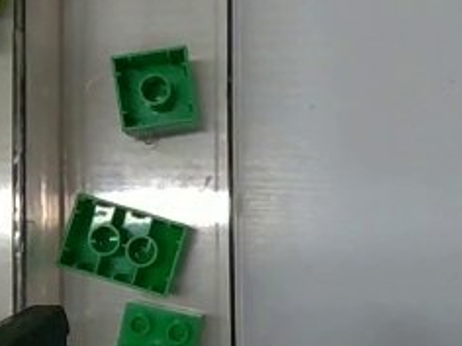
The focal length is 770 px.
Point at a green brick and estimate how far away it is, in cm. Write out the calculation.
Position in the image: (120, 245)
Edges: (66, 228), (178, 262)
Size in the image = sqrt((178 - 66)^2 + (262 - 228)^2) = 117 px
Real size ≈ 4.9 cm
Distance = focal length * real size / size in the image = 770 * 4.9 / 117 = 32.2 cm
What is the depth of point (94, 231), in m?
0.32
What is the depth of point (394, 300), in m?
0.35
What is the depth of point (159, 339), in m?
0.32
